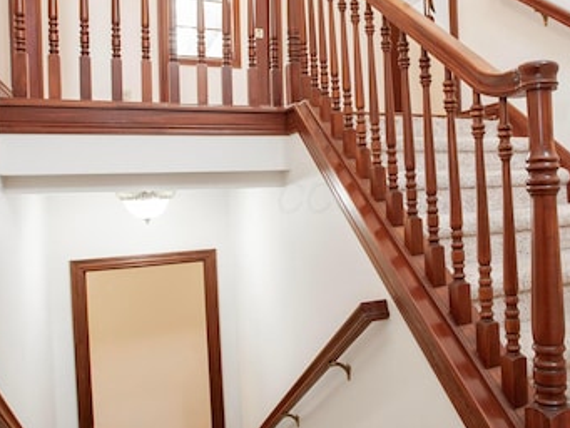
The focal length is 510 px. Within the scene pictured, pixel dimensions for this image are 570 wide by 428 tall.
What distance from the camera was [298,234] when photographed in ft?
7.64

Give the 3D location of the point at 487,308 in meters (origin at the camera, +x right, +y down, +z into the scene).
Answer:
(0.49, 0.23, 1.16)

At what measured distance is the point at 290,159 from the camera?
7.82 ft

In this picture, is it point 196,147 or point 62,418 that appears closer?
point 196,147

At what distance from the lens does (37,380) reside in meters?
2.93

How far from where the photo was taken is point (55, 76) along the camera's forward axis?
2274 millimetres

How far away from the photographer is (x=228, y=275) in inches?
162

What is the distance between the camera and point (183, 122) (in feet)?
7.63

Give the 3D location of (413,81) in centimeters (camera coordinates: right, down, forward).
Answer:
(118, -121, 444)

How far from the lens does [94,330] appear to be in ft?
17.7

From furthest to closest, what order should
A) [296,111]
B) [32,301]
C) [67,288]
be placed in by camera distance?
[67,288]
[32,301]
[296,111]

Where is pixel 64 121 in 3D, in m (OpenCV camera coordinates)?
(-0.85, -0.38, 2.22)

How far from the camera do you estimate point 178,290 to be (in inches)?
220

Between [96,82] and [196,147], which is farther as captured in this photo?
[96,82]

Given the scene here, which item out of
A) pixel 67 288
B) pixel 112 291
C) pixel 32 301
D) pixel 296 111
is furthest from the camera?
pixel 112 291

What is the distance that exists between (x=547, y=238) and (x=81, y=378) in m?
3.61

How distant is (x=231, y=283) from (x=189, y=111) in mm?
2031

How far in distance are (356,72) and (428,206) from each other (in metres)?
0.62

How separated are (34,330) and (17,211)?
2.37 feet

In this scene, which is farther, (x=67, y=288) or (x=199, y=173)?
(x=67, y=288)

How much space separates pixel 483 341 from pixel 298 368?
1449 mm

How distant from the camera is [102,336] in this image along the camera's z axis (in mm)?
5401

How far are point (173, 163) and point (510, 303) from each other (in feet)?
5.41
